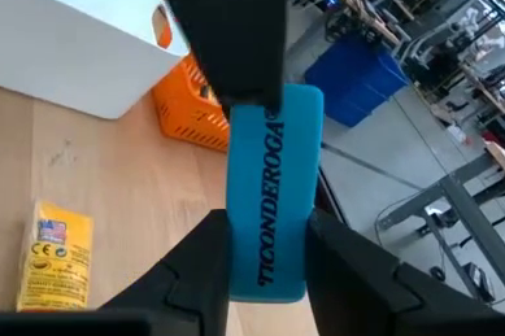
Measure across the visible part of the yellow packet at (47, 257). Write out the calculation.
Physical size ≈ 3.2 cm
Edges: (23, 255), (89, 262)
Apparent size = √((89 - 23)² + (262 - 255)²) = 66 px
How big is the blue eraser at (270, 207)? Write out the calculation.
Physical size ≈ 4.3 cm
Edges: (264, 301), (277, 115)
Apparent size = √((277 - 264)² + (301 - 115)²) = 186 px
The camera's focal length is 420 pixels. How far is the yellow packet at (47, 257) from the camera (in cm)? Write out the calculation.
Depth = focal length × physical size / apparent size = 420 × 3.2 / 66 = 20.4 cm
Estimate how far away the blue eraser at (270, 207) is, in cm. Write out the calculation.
Depth = focal length × physical size / apparent size = 420 × 4.3 / 186 = 9.7 cm
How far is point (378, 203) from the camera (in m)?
2.943
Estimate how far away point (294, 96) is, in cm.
9.4
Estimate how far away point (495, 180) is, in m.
2.698
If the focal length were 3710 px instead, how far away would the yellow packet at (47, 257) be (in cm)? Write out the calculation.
Depth = focal length × physical size / apparent size = 3710 × 3.2 / 66 = 179.9 cm
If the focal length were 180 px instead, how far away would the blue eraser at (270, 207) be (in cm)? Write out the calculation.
Depth = focal length × physical size / apparent size = 180 × 4.3 / 186 = 4.2 cm
